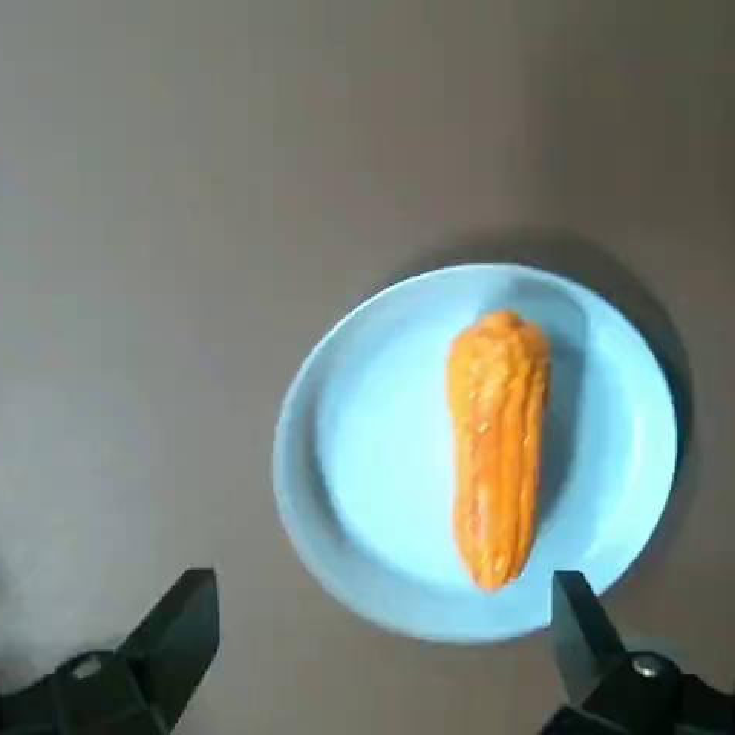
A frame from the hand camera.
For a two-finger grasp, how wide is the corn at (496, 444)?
The corn at (496, 444) is approximately 3.6 cm in width.

